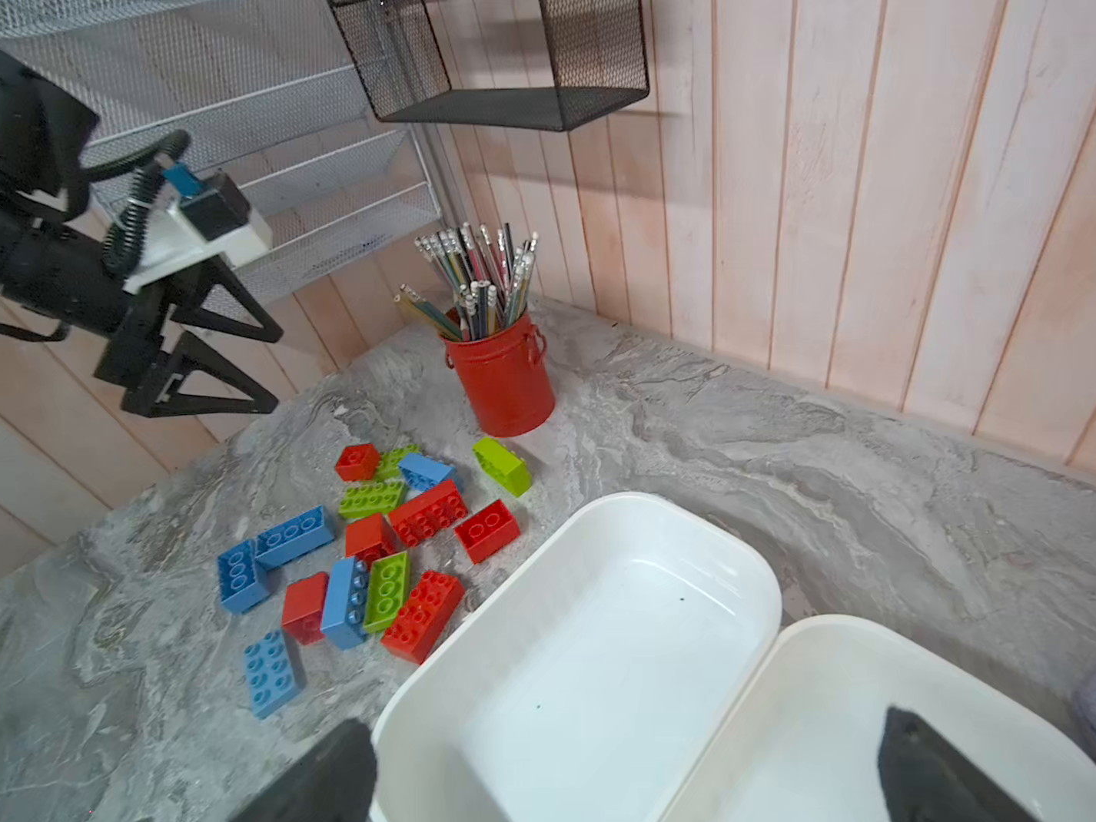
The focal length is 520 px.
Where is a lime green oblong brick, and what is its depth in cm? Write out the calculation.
Position in the image: (503, 465)
Edges: (476, 443), (529, 486)
Size in pixels = √((529 - 476)² + (486 - 443)²) = 68 px
Physical size ≈ 6.9 cm
Distance from the camera = focal length × physical size / size in pixels = 520 × 6.9 / 68 = 52.8 cm
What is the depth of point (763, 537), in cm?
42.4
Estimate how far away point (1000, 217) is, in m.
0.386
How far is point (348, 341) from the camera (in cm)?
81.2
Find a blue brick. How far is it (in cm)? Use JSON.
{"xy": [298, 535], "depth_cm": 49.3}
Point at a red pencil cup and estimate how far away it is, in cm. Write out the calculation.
Position in the image: (498, 366)
Edges: (490, 336), (524, 433)
Size in pixels = √((524 - 490)² + (433 - 336)²) = 103 px
Physical size ≈ 10.9 cm
Distance from the camera = focal length × physical size / size in pixels = 520 × 10.9 / 103 = 55.0 cm
